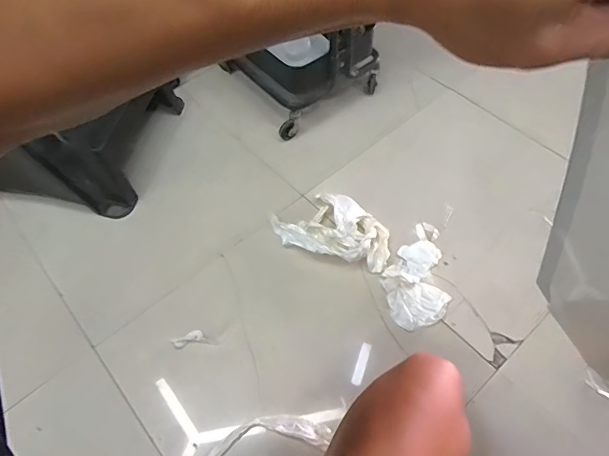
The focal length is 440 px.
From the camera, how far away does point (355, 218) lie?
3.465 feet

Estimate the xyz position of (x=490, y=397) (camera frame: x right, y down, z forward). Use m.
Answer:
(0.374, 0.341, 0.885)

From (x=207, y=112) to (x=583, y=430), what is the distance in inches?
48.70

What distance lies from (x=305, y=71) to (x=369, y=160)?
11.80 inches

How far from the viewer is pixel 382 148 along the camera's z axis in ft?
4.136

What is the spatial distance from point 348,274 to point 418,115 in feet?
1.802

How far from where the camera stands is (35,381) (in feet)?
2.945

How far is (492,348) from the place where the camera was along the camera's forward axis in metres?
0.928

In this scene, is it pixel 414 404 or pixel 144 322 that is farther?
pixel 144 322

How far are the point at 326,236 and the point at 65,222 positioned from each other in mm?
631

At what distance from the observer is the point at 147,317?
1012 millimetres

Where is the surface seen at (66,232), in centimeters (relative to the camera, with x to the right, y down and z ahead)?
(-57.0, 1.0, 105.5)

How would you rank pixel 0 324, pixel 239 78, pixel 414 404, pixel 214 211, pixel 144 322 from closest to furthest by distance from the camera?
pixel 414 404, pixel 0 324, pixel 144 322, pixel 214 211, pixel 239 78

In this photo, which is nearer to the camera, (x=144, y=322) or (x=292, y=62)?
(x=144, y=322)

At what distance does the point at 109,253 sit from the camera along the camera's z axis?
1063mm

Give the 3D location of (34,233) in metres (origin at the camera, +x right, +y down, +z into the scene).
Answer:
(-0.624, 0.013, 1.016)

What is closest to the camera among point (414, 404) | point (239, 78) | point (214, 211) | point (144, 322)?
point (414, 404)

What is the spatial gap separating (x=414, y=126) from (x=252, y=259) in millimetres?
608

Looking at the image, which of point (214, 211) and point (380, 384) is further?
point (214, 211)

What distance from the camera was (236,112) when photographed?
4.456 ft

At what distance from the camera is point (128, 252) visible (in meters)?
1.075

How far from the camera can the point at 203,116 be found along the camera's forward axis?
1357mm

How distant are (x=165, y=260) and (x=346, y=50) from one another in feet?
2.332
